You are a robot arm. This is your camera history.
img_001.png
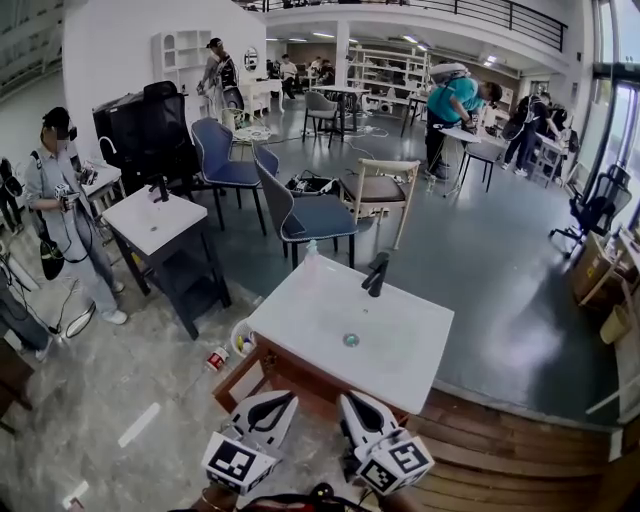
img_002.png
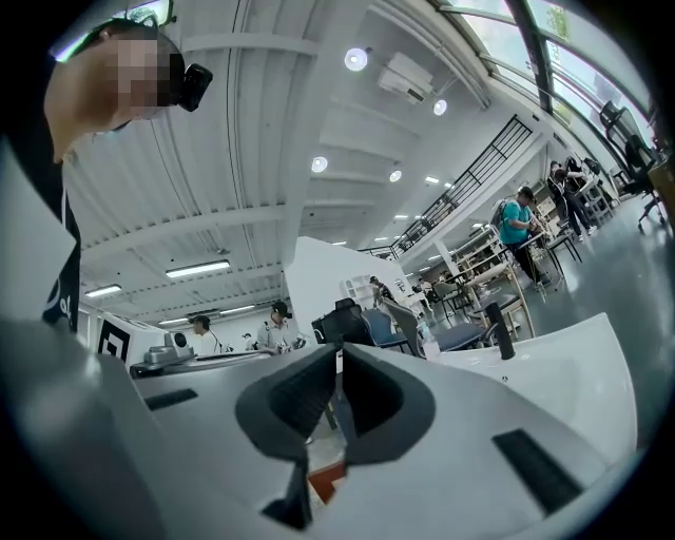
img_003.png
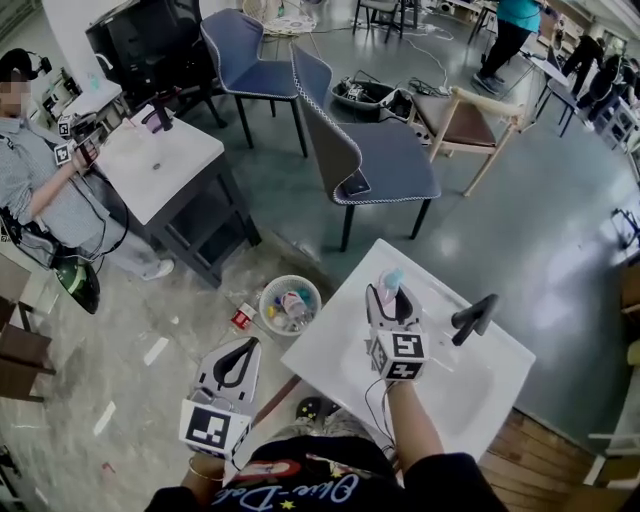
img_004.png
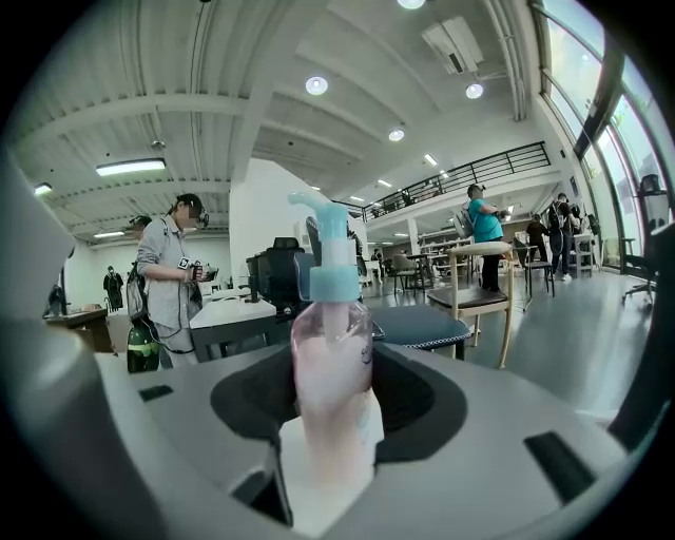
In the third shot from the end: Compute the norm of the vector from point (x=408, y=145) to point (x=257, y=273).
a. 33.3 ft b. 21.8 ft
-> b
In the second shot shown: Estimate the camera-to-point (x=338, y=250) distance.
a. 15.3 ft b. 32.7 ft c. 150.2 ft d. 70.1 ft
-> a
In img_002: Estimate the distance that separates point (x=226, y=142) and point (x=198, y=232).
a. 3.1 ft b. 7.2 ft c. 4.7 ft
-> c
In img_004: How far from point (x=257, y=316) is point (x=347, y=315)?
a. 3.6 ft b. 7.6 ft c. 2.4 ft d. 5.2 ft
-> c
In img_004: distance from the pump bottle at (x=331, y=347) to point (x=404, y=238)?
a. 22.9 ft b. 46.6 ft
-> a
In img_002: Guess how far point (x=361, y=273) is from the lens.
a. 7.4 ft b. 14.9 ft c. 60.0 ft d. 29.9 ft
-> b
